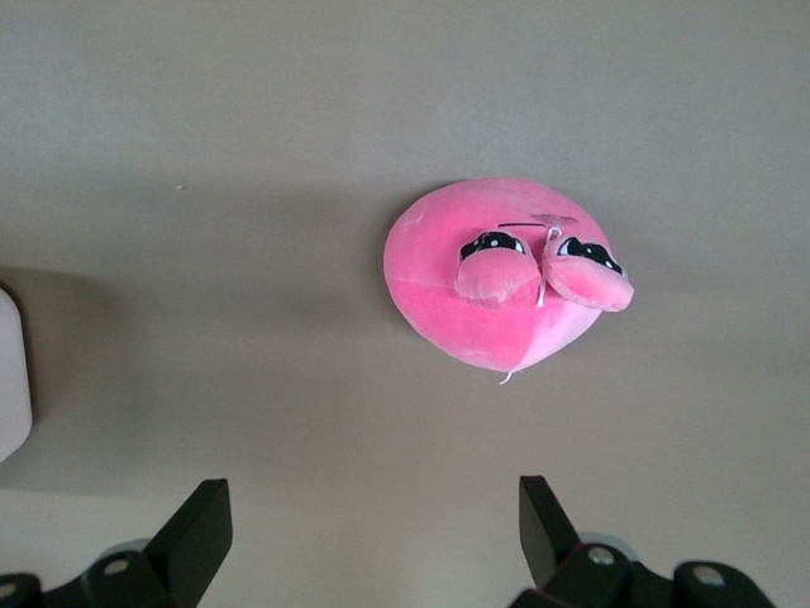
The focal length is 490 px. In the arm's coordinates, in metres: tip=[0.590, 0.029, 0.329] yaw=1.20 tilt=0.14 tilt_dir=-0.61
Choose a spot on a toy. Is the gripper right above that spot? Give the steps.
Toy: at (501, 271)
Going straight down, the gripper lands at: (401, 303)
Gap right in the image ~ 0.062 m
Gap up in the image ~ 0.045 m
Image right, in the arm's axes = (cos(yaw), sin(yaw)) = (cos(1.20), sin(1.20)) = (0.362, 0.932)
Image up, in the arm's axes = (-sin(yaw), cos(yaw)) = (-0.932, 0.362)
Move = gap right * image right + gap up * image up = 0.062 * (0.362, 0.932) + 0.045 * (-0.932, 0.362) = (-0.019, 0.074) m
Target = tip + move = (0.590, 0.029) + (-0.019, 0.074) = (0.571, 0.103) m
Distance to move = sqrt((-0.019)**2 + 0.074**2) = 0.076 m
Lined up (within 0.02 m)? 0.076 >= 0.02, so no
